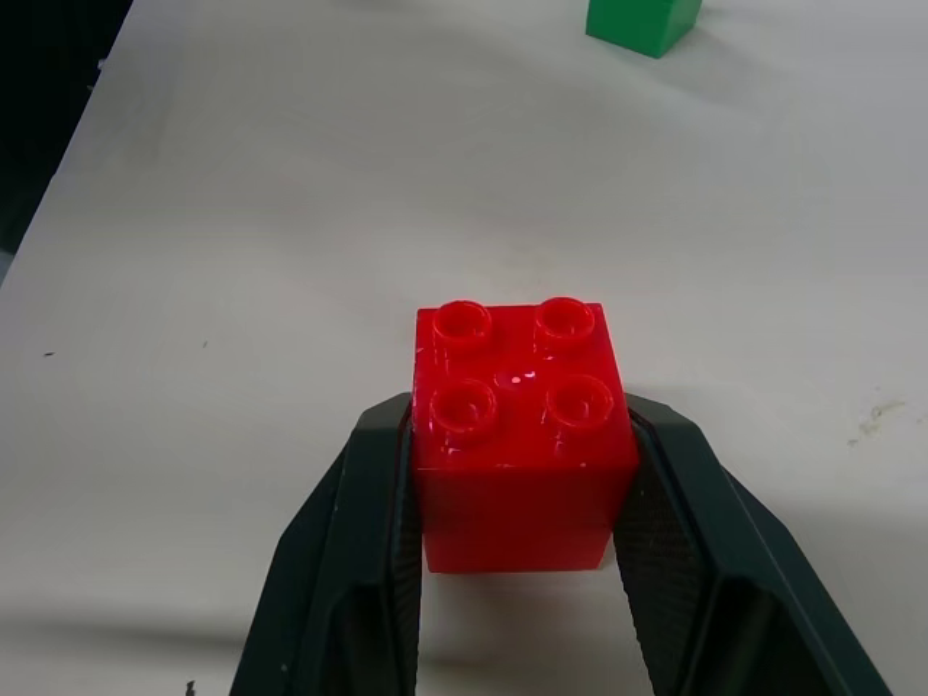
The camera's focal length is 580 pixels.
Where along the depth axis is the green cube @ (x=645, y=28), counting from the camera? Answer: That's 18.6 centimeters.
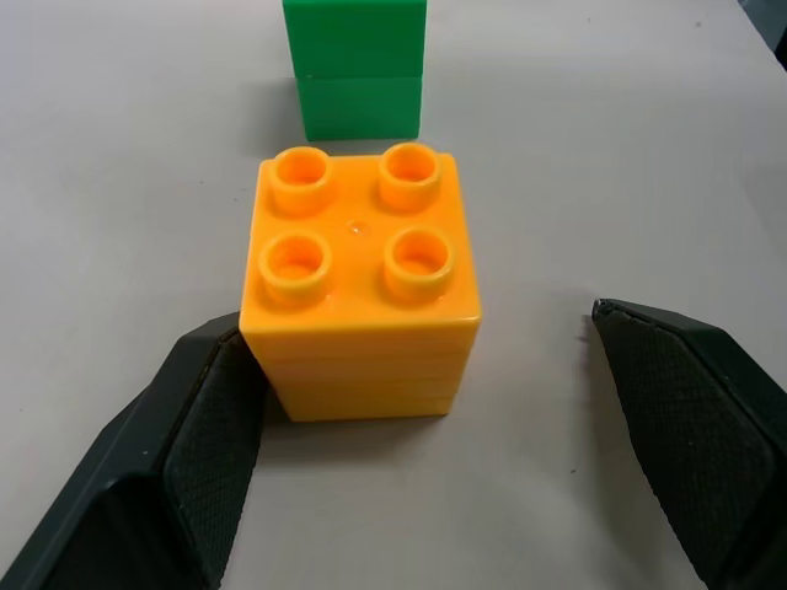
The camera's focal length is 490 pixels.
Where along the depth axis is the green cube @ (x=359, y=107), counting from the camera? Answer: That's 11.9 centimeters.
